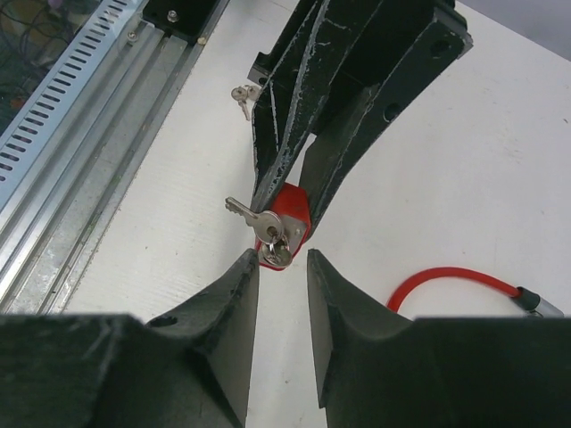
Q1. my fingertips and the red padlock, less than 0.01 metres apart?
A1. no

